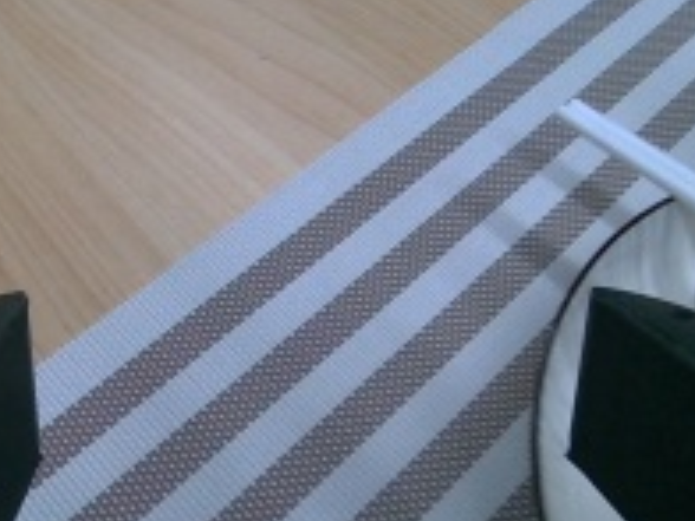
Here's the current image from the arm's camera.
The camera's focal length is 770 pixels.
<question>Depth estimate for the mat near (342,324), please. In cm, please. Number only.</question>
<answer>21.2</answer>
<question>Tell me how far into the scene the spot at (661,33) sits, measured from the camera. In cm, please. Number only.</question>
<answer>29.1</answer>
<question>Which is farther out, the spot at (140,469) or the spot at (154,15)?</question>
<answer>spot at (154,15)</answer>
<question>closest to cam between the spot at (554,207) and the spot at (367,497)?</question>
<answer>spot at (367,497)</answer>
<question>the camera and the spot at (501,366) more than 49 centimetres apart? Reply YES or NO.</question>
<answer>NO</answer>
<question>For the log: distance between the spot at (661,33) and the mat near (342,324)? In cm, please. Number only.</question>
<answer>16.8</answer>
